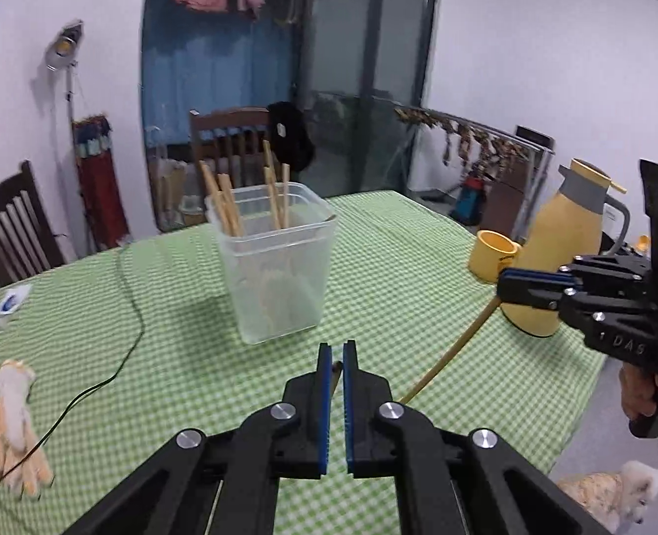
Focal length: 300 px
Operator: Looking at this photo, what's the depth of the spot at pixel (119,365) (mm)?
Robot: The spot at pixel (119,365) lies at roughly 350 mm from the camera.
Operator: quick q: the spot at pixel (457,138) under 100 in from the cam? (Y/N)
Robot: Y
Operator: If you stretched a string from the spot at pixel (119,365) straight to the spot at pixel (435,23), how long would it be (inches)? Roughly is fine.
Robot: A straight line from the spot at pixel (119,365) to the spot at pixel (435,23) would be 122 in long.
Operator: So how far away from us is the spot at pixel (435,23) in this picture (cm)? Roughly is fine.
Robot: From where the picture was taken, the spot at pixel (435,23) is about 195 cm away.
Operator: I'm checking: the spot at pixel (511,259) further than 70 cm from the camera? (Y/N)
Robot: N
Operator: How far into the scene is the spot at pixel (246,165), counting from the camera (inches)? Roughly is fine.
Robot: The spot at pixel (246,165) sits 108 in from the camera.
